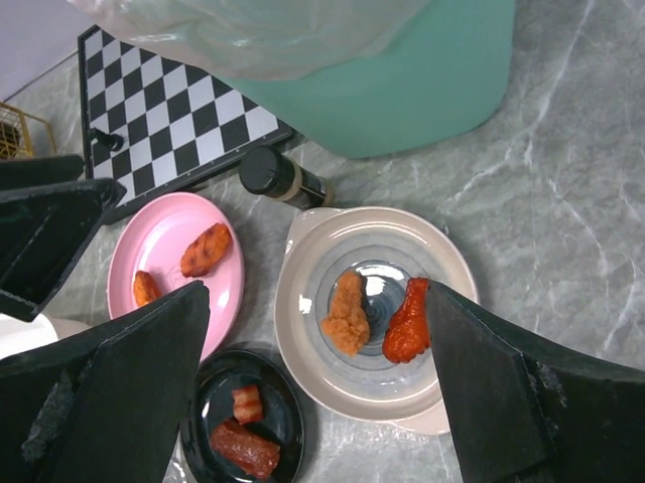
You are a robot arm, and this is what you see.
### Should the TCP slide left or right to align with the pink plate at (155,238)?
left

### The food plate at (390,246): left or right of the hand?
right

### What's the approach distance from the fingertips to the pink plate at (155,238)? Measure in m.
0.227m

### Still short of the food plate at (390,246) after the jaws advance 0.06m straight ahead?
yes

